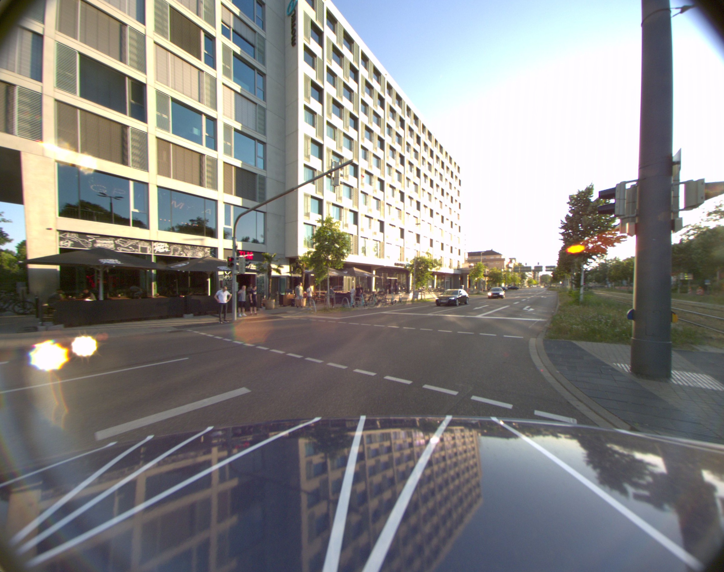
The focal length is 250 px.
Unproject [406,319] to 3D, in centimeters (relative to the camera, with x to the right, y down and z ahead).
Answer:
(230, 160, 1350)

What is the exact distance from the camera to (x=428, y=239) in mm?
47358

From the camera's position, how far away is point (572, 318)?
9461 mm

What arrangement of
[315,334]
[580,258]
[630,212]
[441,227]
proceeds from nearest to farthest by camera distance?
[630,212]
[315,334]
[580,258]
[441,227]

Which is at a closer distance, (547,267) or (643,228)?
(643,228)

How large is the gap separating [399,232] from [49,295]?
113 feet

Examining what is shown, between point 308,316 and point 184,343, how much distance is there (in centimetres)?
765

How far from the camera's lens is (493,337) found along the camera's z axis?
8.14m

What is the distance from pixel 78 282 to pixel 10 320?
309 centimetres

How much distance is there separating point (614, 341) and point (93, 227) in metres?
24.2

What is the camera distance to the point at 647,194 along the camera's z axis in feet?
13.1

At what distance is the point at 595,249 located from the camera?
15336 mm

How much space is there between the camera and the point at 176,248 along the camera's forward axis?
706 inches

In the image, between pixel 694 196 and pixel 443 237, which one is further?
pixel 443 237

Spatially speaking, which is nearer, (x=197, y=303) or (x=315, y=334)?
(x=315, y=334)

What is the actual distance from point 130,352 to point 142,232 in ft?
42.2

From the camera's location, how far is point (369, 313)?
17.1 meters

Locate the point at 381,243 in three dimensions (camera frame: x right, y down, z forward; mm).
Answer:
(2307, -5938, 33284)

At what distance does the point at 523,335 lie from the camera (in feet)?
27.8

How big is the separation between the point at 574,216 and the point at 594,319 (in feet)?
38.0

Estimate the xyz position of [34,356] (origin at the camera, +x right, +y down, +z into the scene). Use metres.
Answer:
(-9.00, 1.84, 6.96)

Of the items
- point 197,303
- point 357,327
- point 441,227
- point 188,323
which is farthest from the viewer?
point 441,227

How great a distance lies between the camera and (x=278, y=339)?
345 inches
